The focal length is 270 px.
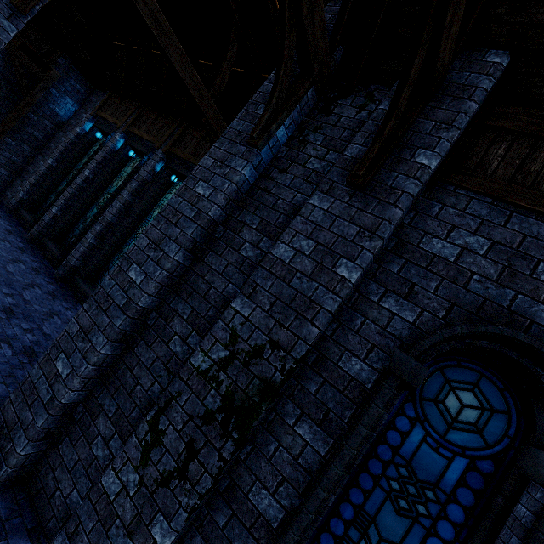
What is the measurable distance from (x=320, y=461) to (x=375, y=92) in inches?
180

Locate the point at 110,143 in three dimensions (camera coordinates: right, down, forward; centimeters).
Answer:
(-666, -530, 1120)

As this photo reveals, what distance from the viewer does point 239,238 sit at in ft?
12.1

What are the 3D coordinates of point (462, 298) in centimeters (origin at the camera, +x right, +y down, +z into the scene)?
(181, 25, 259)

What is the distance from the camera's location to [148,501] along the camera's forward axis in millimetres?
2600

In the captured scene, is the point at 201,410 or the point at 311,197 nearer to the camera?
the point at 201,410

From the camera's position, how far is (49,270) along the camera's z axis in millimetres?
9594

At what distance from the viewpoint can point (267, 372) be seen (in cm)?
266

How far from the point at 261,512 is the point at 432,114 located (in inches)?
176

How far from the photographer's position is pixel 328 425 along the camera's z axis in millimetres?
2582

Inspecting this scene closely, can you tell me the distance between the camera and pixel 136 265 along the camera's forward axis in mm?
3740

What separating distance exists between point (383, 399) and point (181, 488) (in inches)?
80.3

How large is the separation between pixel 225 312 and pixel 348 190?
1943mm

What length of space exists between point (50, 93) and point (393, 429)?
58.5 feet

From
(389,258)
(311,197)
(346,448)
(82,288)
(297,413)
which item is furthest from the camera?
(82,288)

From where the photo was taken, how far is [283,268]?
2.99 meters

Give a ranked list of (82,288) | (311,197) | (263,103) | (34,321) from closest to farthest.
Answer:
(311,197) → (263,103) → (34,321) → (82,288)

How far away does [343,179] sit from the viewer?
124 inches

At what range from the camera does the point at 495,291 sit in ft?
8.27

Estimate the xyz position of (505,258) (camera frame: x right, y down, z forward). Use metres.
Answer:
(2.22, -0.13, 2.59)

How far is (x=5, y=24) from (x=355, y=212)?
8.58 m

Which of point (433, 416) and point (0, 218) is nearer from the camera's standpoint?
point (433, 416)

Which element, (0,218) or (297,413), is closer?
(297,413)
